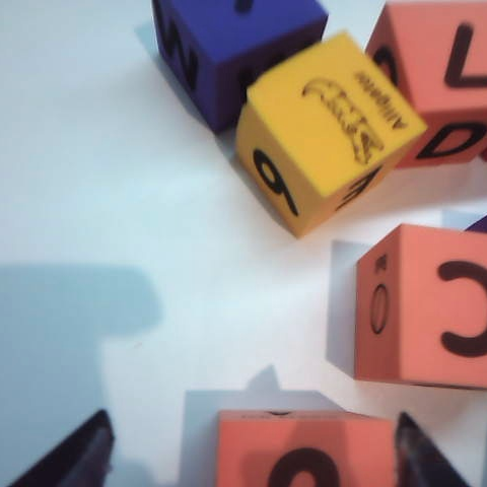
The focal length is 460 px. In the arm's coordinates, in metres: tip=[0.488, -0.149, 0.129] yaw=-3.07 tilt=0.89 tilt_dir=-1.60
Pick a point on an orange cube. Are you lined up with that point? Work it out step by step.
Orange cube: pixel (304, 453)
Where the gripper would land if lowered straight down: (246, 428)
Offset right in the picture ≈ 0.017 m
Offset up in the picture ≈ -0.005 m
Picture right, in the arm's axes = (cos(yaw), sin(yaw)) = (cos(-3.07), sin(-3.07)) = (-0.997, -0.072)
Picture up, in the arm's axes = (-sin(yaw), cos(yaw)) = (0.072, -0.997)
Move = offset right · picture right + offset up · picture up = 0.017 · (-0.997, -0.072) + (-0.005) · (0.072, -0.997) = (-0.017, 0.004) m
Target = tip + move = (0.488, -0.149) + (-0.017, 0.004) = (0.471, -0.145) m
Length of the move = √((-0.017)² + 0.004²) = 0.017 m
Lined up (within 0.02 m)? 0.017 < 0.02, so yes
